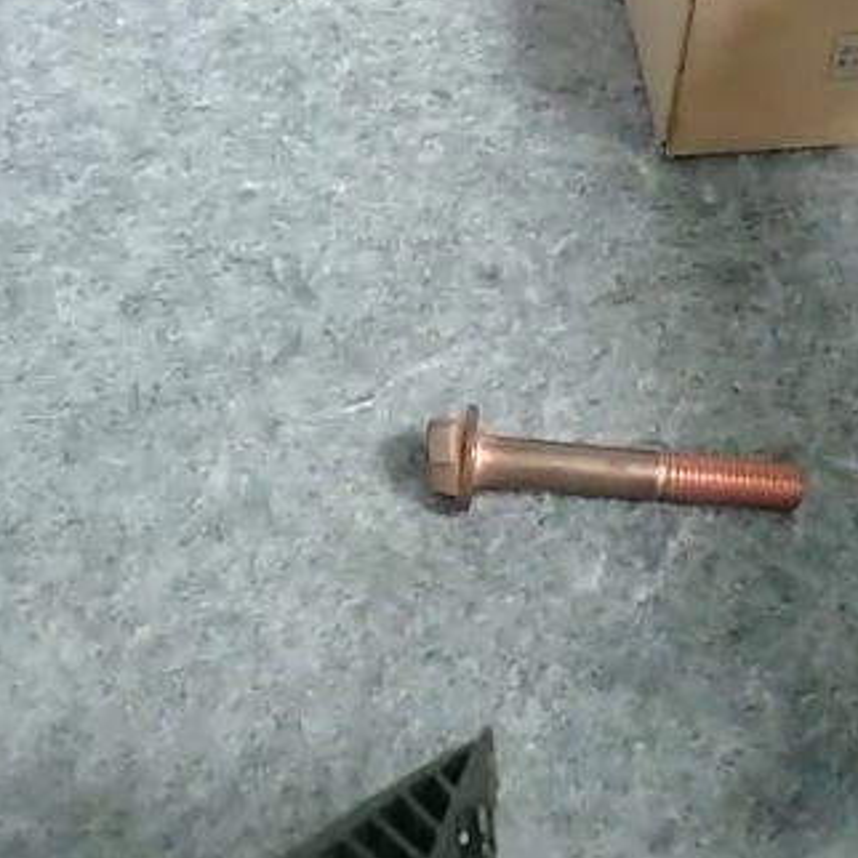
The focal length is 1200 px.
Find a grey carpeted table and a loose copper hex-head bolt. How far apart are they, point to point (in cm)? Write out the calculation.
Grey carpeted table: pixel (38, 342), depth ~ 25.7 cm
Loose copper hex-head bolt: pixel (608, 464), depth ~ 23.6 cm
Offset across the image ~ 12.4 cm
Depth offset = 25.7 - 23.6 = 2.1 cm
Straight-line distance = sqrt(offset across the image**2 + depth offset**2) = sqrt(12.4**2 + 2.1**2) = 12.6 cm
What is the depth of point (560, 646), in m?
0.227
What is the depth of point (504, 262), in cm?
27.1
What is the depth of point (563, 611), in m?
0.230
